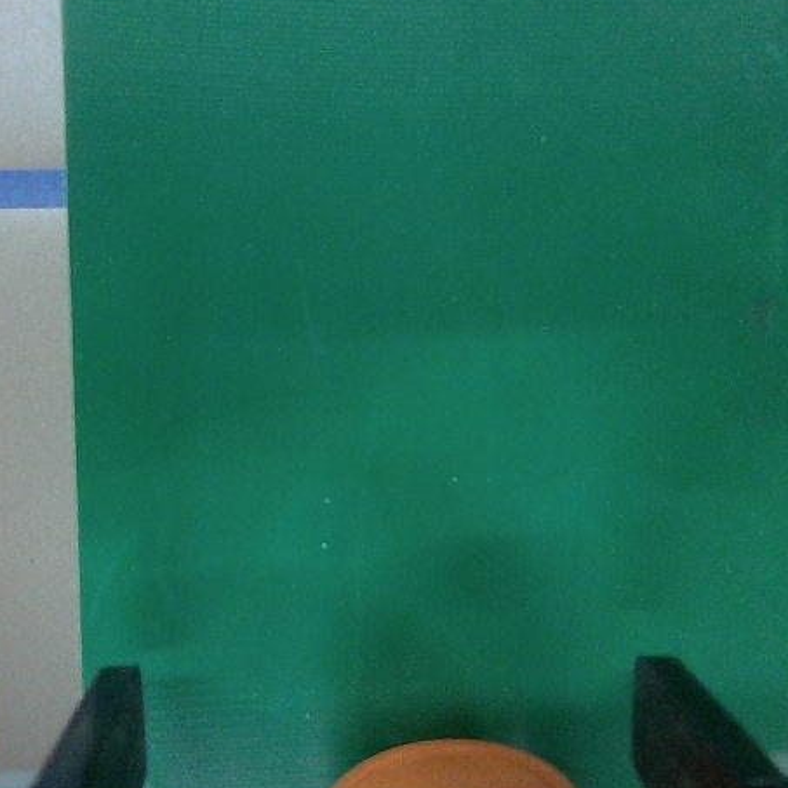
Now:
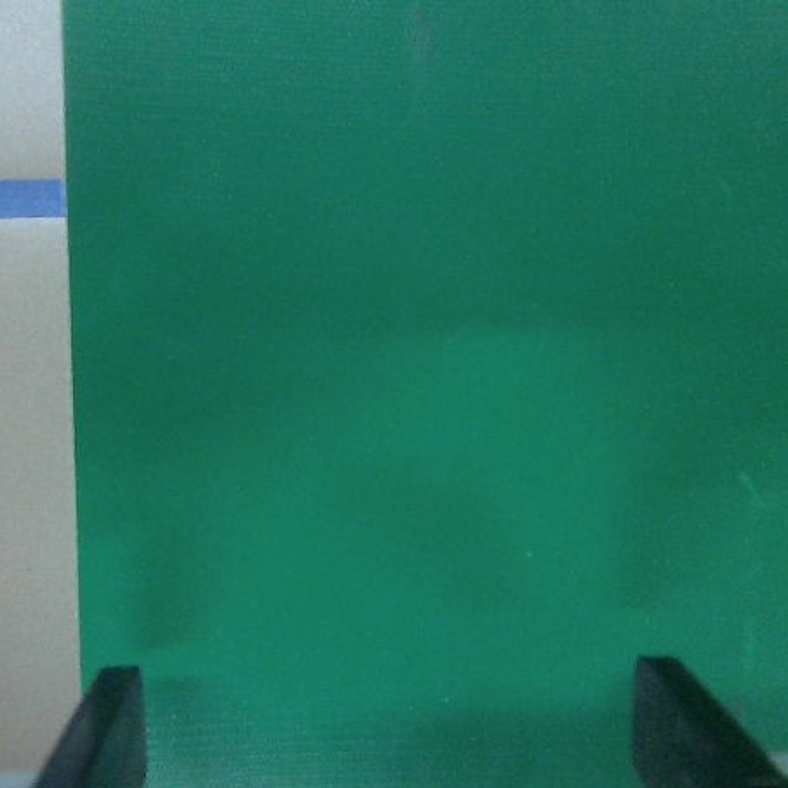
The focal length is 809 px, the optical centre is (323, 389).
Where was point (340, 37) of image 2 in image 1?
[343, 23]
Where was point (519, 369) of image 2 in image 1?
[524, 360]
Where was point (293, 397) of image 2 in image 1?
[295, 388]
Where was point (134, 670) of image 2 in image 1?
on the gripper
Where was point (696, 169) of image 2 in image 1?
[704, 157]
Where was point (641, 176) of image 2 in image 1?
[647, 164]
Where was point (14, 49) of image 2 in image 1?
[15, 38]
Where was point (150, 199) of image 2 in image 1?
[151, 187]
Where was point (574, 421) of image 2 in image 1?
[580, 412]
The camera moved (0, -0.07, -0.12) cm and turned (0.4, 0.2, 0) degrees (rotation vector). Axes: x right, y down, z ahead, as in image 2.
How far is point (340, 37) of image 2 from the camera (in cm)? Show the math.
Match in image 1: (343, 23)
Lens distortion: small
Corrected for the turn = (343, 23) rotated by (-0.4, -0.2, 0) degrees = (340, 30)
Shift in y = 30 - 37 = -7 px, too small to triangulate
Depth: about 14.4 cm
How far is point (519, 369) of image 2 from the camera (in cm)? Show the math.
Match in image 1: (524, 360)
Lens distortion: small
Corrected for the turn = (524, 360) rotated by (-0.4, -0.2, 0) degrees = (521, 366)
Shift in y = 366 - 369 = -3 px, too small to triangulate
Depth: about 15.1 cm
